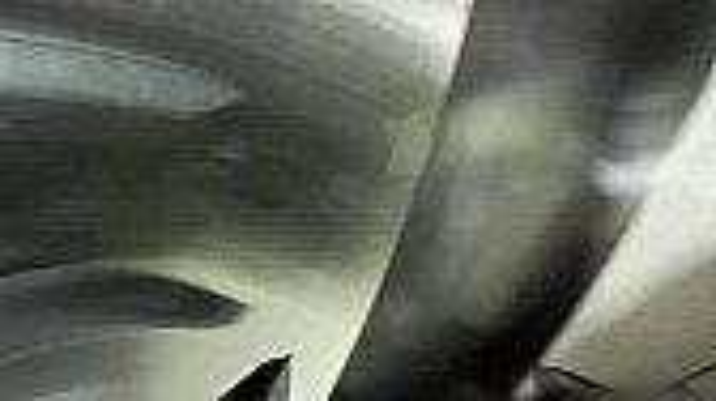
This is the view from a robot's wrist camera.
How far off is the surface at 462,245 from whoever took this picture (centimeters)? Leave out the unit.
9.4
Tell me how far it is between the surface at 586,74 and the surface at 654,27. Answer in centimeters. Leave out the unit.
1.5
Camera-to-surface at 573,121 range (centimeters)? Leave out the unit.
8.0
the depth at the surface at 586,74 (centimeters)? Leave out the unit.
7.8
